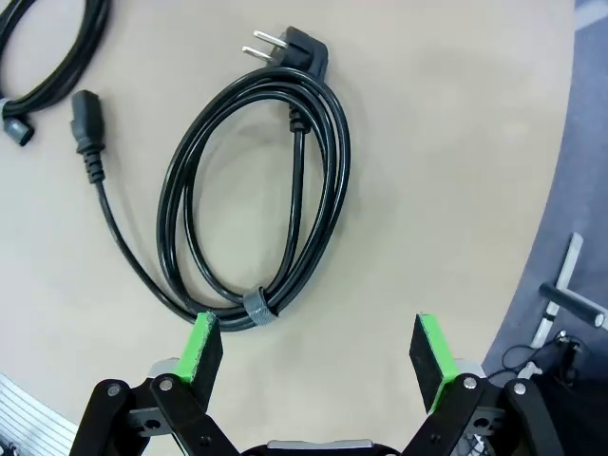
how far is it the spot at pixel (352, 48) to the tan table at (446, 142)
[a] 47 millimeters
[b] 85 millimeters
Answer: [b]
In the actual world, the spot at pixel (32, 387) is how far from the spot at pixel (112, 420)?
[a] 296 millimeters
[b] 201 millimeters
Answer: [a]
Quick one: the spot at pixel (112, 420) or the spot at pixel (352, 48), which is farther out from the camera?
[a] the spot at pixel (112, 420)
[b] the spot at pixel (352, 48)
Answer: [b]
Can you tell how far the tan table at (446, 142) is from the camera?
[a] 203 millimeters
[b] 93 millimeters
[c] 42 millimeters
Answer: [a]
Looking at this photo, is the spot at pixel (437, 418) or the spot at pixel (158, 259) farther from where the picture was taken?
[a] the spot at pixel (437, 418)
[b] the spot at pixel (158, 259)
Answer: [b]
